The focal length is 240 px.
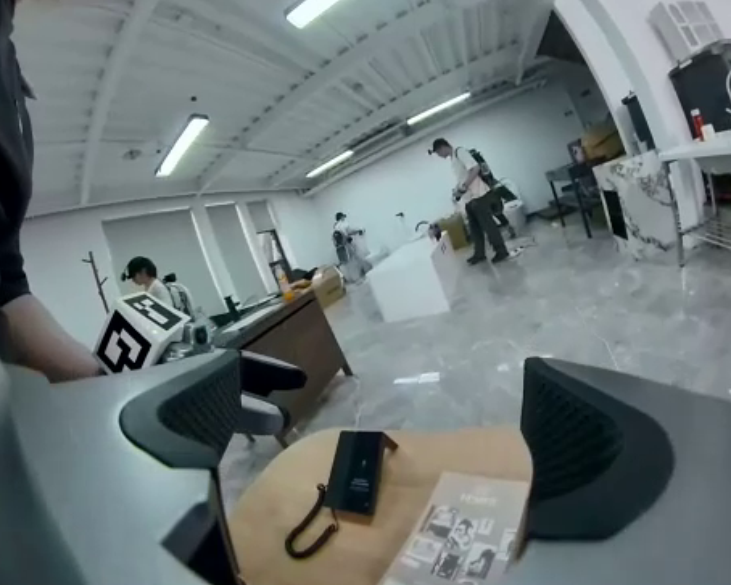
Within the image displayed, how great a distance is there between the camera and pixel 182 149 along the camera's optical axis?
1.942 m

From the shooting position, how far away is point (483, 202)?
103.40 inches

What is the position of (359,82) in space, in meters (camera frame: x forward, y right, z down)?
(2.422, -0.108, -2.685)

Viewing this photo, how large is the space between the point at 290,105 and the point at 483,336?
10.110 ft

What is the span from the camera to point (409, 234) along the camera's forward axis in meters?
5.145

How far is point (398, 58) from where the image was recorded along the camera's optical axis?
2.081 metres

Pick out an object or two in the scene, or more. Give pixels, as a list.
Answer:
- phone (355, 469)

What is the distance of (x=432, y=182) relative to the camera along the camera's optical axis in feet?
14.661

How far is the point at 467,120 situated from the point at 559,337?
14.610ft

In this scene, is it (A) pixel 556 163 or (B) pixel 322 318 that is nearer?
(B) pixel 322 318

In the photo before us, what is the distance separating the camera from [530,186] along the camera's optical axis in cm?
389.4

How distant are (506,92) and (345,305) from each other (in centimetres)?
485.4

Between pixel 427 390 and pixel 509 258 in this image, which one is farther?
pixel 509 258

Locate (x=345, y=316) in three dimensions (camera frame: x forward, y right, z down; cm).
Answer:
(341.0, -27.9, 33.8)

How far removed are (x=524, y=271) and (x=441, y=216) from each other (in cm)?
284.5

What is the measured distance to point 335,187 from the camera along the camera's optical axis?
204.23 inches

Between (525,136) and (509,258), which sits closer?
(509,258)

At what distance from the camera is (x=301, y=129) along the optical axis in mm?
3194
